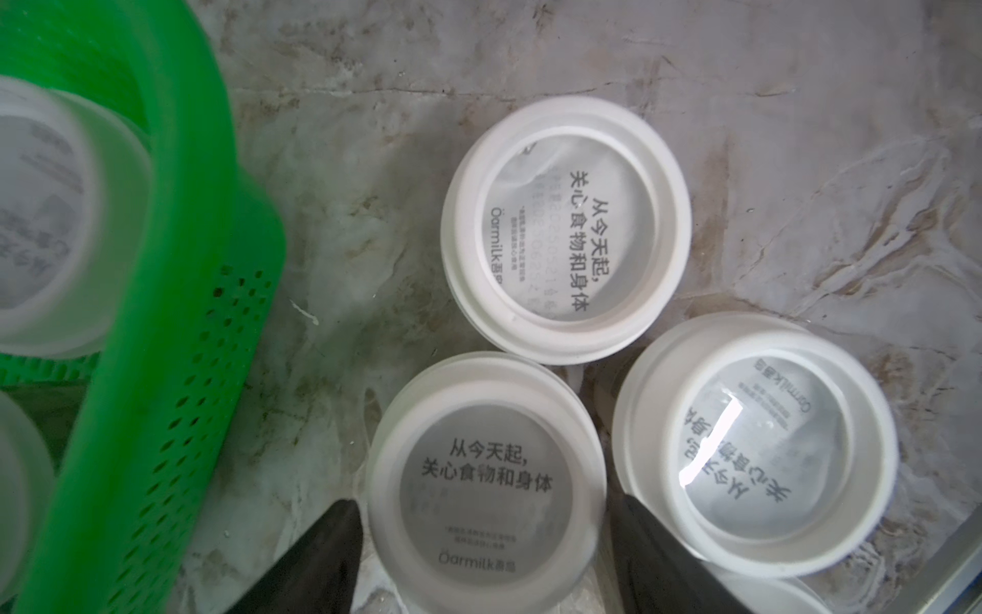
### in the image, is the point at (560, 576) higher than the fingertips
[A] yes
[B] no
B

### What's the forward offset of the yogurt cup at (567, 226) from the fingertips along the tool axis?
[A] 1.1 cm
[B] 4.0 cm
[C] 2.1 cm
B

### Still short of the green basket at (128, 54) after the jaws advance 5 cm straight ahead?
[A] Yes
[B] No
B

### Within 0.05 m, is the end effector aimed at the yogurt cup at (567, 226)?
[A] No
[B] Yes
A

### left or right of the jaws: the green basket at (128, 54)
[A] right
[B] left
B

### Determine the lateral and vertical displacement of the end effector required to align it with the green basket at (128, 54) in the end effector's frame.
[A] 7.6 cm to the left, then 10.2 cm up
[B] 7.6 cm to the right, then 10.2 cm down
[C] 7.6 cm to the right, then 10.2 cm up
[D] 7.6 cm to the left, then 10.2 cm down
A

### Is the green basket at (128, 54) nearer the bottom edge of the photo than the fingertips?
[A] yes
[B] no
B

